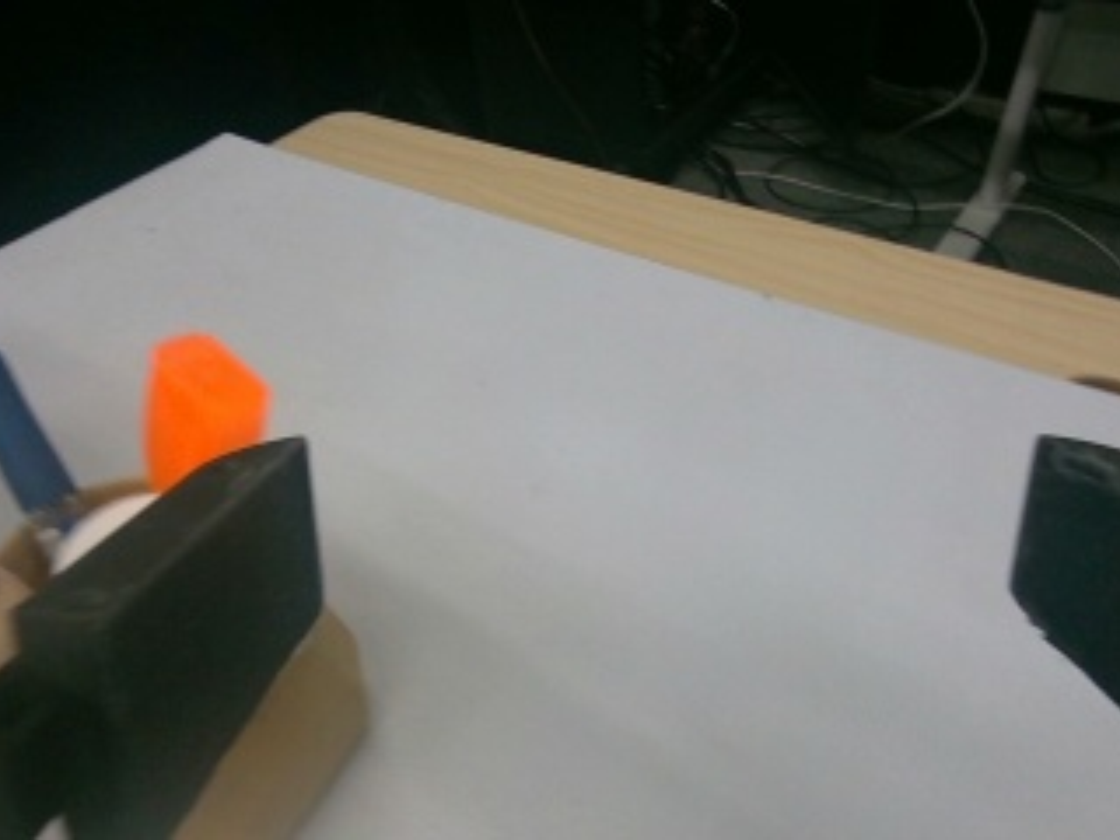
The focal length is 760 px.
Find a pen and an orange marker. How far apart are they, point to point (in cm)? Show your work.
Pen: pixel (29, 463), depth ≈ 16.2 cm
Orange marker: pixel (204, 393), depth ≈ 16.0 cm
Offset across the image ≈ 4.2 cm
Depth offset = 16.2 − 16.0 = 0.2 cm
Total distance = √(offset across the image² + depth offset²) = √(4.2² + 0.2²) = 4.2 cm
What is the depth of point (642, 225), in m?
0.433
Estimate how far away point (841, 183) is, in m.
1.628
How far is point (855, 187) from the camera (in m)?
1.616
